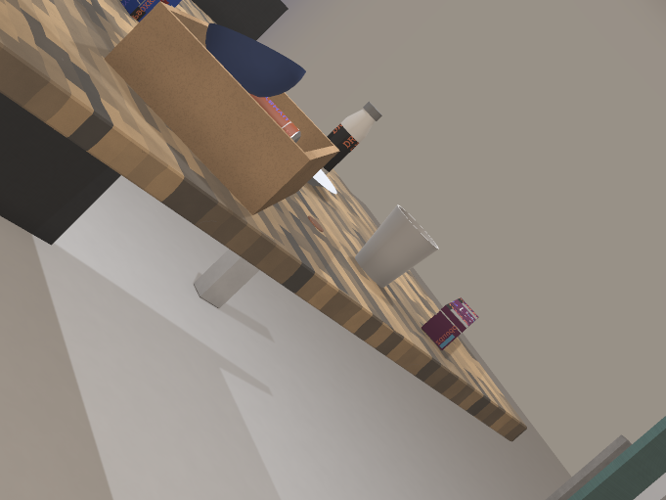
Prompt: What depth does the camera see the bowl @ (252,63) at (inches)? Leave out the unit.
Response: 37.2

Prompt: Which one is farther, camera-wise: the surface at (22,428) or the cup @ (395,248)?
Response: surface at (22,428)

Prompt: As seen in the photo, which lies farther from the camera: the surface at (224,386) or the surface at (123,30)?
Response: surface at (224,386)

